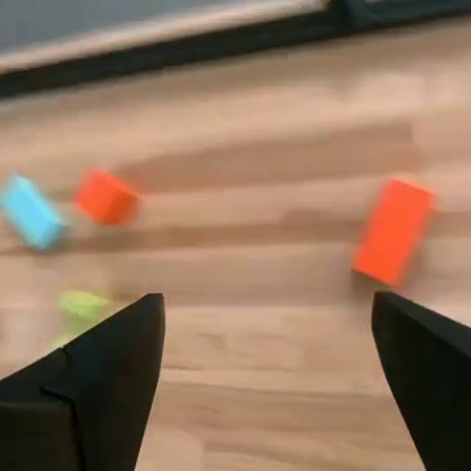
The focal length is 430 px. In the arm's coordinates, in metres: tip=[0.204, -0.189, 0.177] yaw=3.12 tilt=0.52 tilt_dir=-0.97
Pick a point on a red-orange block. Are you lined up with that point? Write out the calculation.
Red-orange block: pixel (391, 236)
Where the gripper would land: (338, 277)
Offset right in the picture ≈ 0.034 m
Offset up in the picture ≈ 0.027 m
Picture right, in the arm's axes = (cos(yaw), sin(yaw)) = (cos(3.12), sin(3.12)) = (-1.000, 0.022)
Picture up, in the arm's axes = (-sin(yaw), cos(yaw)) = (-0.022, -1.000)
Move = offset right * picture right + offset up * picture up = 0.034 * (-1.000, 0.022) + 0.027 * (-0.022, -1.000) = (-0.035, -0.026) m
Goal = tip + move = (0.204, -0.189) + (-0.035, -0.026) = (0.169, -0.215) m
Length of the move = sqrt((-0.035)^2 + (-0.026)^2) = 0.044 m
Lined up (within 0.02 m)? 0.044 >= 0.02, so no
